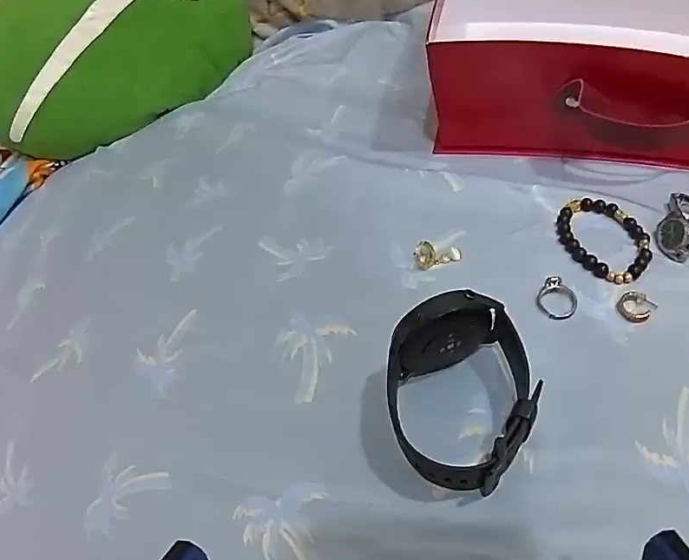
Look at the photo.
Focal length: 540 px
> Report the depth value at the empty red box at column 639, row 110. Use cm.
31.2
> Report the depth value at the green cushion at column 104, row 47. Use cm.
53.6
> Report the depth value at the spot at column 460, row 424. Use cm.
21.7
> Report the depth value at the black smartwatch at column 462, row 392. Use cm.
22.9
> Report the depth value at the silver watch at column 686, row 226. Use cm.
25.7
